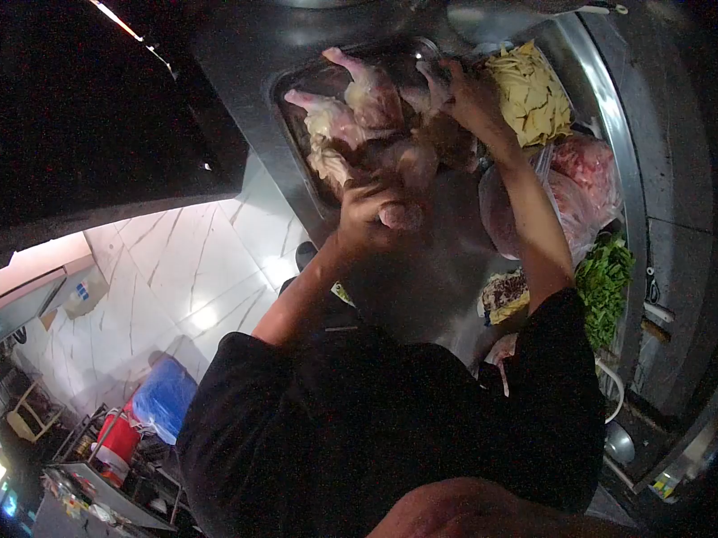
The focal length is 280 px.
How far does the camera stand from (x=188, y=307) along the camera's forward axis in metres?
1.270

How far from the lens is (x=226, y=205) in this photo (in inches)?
45.18

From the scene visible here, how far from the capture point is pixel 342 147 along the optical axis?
39.1 centimetres

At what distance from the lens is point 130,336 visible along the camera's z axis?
1.305m

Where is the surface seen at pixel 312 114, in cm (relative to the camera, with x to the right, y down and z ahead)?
(-6.8, -24.0, 37.5)

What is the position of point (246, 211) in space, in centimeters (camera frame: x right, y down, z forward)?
(-51.6, -26.4, 117.7)

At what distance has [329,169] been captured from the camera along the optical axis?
345 mm

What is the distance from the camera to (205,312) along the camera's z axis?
1.292 m

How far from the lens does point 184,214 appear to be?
1116mm

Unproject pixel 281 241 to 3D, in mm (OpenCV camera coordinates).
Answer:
(-362, -128, 1248)

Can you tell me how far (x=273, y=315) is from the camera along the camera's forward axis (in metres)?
0.356

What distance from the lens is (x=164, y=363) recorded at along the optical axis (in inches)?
49.45
